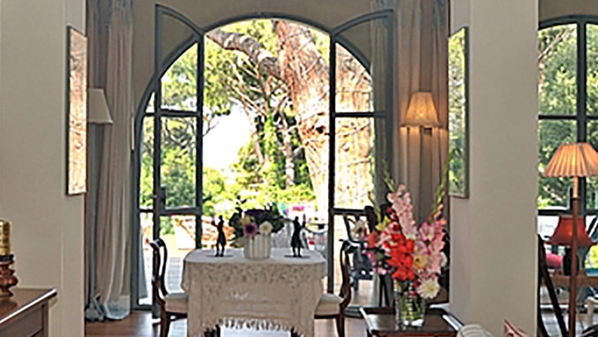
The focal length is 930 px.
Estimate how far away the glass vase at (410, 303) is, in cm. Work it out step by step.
Endpoints: (408, 286), (408, 327)
Real size ≈ 19.2 cm
Size in the image = 327 − 286 = 41 px
Depth = focal length × real size / size in the image = 930 × 19.2 / 41 = 435.5 cm
